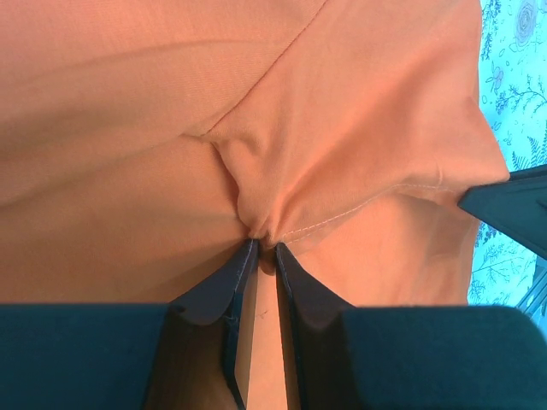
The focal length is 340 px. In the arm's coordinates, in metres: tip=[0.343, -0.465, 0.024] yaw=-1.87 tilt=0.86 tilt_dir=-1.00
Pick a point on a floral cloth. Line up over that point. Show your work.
Floral cloth: at (514, 47)
Going straight down, the gripper lands at: (263, 248)
Gap right in the picture ≈ 0.238 m
Gap up in the picture ≈ 0.110 m
Picture right, in the arm's axes = (cos(yaw), sin(yaw)) = (cos(-1.87), sin(-1.87)) = (-0.295, -0.956)
Picture up, in the arm's axes = (-sin(yaw), cos(yaw)) = (0.956, -0.295)
Move = gap right · picture right + gap up · picture up = 0.238 · (-0.295, -0.956) + 0.110 · (0.956, -0.295) = (0.035, -0.260) m
Goal = tip + move = (0.343, -0.465) + (0.035, -0.260) = (0.378, -0.725) m
Length of the move = √(0.035² + (-0.260)²) = 0.262 m
Already lined up (within 0.02 m)? 0.262 ≥ 0.02, so no
